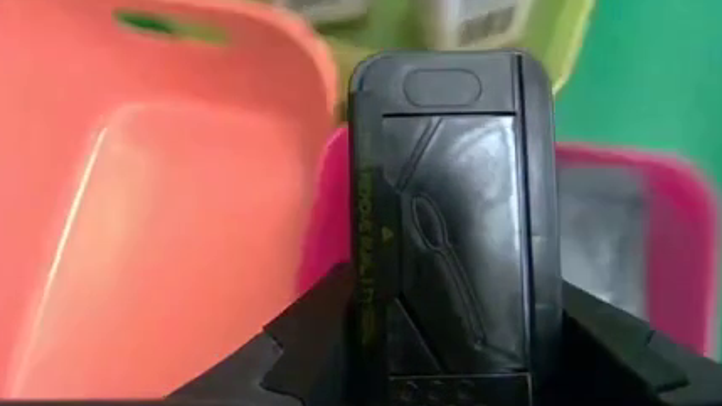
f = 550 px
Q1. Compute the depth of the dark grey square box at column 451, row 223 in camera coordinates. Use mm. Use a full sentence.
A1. Measured from the camera, the dark grey square box at column 451, row 223 is 80 millimeters away.

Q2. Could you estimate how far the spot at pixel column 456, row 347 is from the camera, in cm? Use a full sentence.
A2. The camera sees the spot at pixel column 456, row 347 at a depth of 7.9 centimeters.

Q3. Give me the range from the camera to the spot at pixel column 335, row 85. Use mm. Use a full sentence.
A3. The spot at pixel column 335, row 85 lies at roughly 178 millimeters from the camera.

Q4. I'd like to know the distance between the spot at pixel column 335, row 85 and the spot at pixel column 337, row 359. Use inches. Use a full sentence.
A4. The spot at pixel column 335, row 85 and the spot at pixel column 337, row 359 sit about 4.7 inches from each other.

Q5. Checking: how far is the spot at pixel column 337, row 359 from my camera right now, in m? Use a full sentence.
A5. The z-distance from the camera to the spot at pixel column 337, row 359 is 0.074 meters.

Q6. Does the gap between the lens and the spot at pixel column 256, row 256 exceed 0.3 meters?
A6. nope

